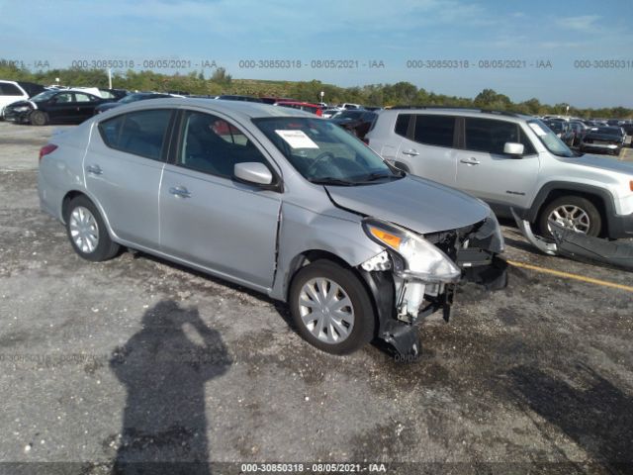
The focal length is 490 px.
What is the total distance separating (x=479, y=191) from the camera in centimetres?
715

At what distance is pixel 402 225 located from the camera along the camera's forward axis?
3.33 metres

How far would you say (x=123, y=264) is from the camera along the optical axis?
5098 millimetres

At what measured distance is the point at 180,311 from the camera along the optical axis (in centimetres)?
414

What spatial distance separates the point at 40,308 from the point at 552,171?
618 centimetres

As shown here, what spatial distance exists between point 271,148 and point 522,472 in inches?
105

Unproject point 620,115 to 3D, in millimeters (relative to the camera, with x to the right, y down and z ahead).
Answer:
(46465, -18661, 74938)

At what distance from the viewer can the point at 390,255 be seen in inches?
126

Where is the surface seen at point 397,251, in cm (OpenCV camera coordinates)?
(52, 9, 318)

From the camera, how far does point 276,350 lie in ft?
11.8

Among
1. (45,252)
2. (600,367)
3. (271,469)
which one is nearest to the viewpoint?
(271,469)

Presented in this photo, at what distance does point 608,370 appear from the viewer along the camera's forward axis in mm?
3584

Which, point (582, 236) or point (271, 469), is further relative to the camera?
point (582, 236)

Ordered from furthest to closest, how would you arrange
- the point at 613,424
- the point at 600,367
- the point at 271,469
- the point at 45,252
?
the point at 45,252, the point at 600,367, the point at 613,424, the point at 271,469

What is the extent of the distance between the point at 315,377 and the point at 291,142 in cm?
184

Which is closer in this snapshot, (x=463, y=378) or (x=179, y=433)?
(x=179, y=433)

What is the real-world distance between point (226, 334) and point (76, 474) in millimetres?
1507

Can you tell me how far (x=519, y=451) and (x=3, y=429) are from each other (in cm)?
284

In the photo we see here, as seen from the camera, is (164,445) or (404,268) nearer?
(164,445)

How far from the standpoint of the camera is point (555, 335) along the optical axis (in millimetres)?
4062

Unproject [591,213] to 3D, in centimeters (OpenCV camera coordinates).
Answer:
(356, -31, 635)

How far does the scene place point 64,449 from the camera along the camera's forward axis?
2.57 metres

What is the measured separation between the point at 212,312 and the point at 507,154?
491 cm
